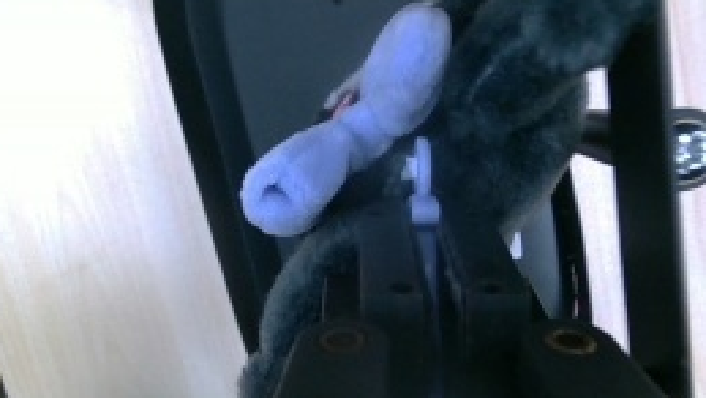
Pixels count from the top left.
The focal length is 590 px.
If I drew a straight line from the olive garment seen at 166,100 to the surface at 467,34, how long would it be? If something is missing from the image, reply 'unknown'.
unknown
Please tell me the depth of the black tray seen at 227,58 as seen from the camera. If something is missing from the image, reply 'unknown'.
27.6 centimeters
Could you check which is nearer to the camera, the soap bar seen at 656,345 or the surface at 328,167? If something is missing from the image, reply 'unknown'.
unknown
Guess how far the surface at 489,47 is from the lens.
8.9 centimeters
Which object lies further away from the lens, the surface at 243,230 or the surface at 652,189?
the surface at 243,230
